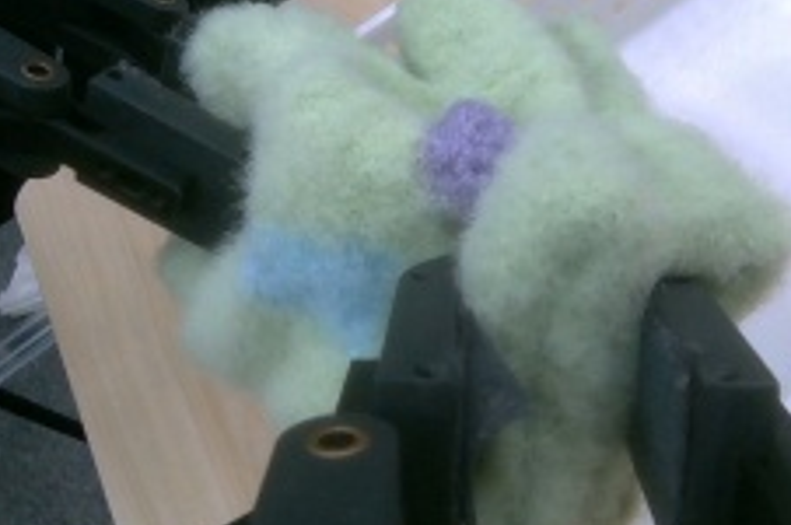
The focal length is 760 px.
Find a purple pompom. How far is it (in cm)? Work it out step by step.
Position in the image: (470, 138)
Edge pixels: (434, 202), (486, 107)
Apparent size = √((486 - 434)² + (202 - 107)²) = 108 px
True size ≈ 1.4 cm
Distance = focal length × true size / apparent size = 760 × 1.4 / 108 = 9.9 cm
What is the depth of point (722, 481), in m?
0.07
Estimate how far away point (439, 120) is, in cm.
10.0
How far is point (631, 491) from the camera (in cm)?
9.8
